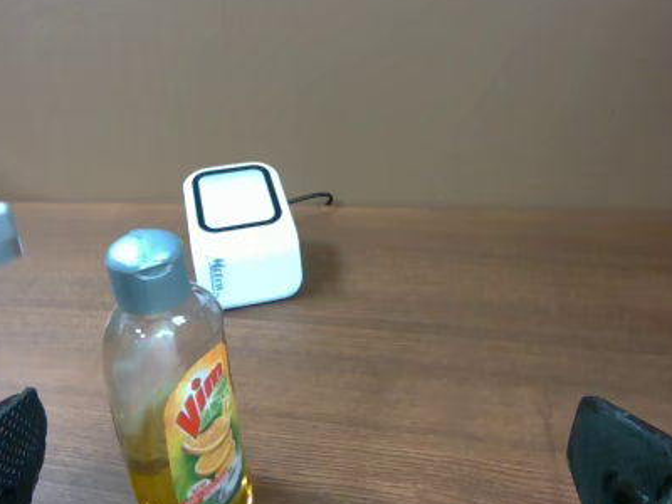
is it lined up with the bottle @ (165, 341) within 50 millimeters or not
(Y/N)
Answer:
N
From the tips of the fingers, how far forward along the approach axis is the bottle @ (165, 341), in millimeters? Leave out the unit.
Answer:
115
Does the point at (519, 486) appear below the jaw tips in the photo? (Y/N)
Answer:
Y
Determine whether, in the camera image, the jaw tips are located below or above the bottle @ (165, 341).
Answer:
below
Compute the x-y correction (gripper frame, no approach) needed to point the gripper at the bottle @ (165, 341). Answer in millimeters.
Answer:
left: 60, then down: 70
